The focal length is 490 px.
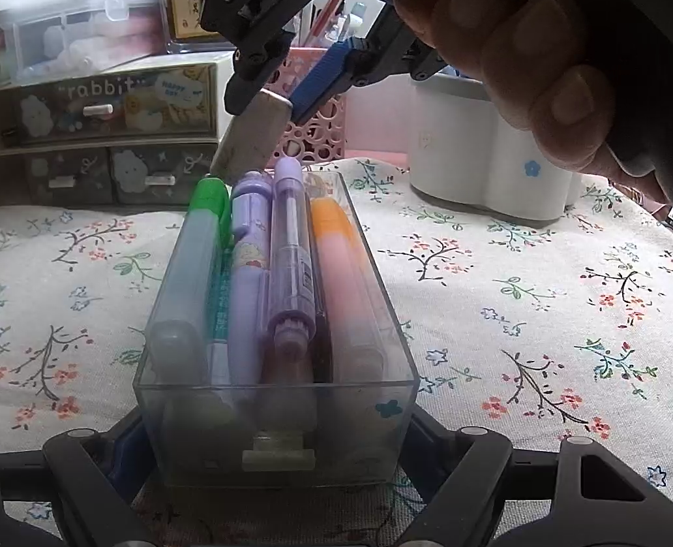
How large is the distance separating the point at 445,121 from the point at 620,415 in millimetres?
211

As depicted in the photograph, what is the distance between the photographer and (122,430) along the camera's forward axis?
0.103 m

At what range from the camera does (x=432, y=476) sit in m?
0.105

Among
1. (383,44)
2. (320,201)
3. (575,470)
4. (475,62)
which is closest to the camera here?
(575,470)

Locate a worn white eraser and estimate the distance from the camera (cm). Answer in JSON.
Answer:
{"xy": [251, 138], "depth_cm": 22.4}

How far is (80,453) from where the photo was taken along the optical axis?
0.260 ft

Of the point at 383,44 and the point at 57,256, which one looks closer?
the point at 383,44

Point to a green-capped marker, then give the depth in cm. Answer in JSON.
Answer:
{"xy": [210, 222], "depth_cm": 16.4}

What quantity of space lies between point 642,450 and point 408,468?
0.340ft

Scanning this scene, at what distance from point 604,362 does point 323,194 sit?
0.492 ft

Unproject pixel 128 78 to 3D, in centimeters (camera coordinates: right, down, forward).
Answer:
(-12.2, -11.9, 25.8)

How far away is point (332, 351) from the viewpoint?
0.402 ft

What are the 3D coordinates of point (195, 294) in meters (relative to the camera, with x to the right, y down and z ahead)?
(-0.037, 0.005, 0.123)

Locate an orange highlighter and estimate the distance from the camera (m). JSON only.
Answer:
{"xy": [338, 248], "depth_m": 0.170}

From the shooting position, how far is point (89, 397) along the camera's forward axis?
157 millimetres

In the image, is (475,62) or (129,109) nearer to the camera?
(475,62)

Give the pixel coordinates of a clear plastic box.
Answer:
[178,313]

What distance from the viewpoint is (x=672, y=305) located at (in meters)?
0.238

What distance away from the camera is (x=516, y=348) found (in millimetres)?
203

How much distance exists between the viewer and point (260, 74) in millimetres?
186
